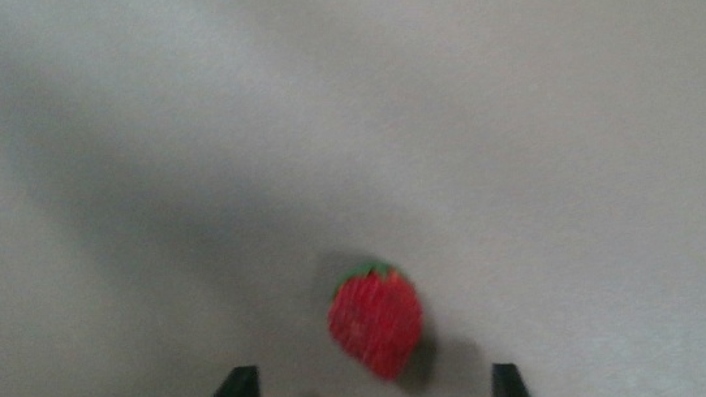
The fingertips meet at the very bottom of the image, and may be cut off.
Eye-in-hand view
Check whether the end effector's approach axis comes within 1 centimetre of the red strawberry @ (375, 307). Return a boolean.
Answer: false
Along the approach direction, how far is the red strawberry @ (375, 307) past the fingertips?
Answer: 0.7 centimetres
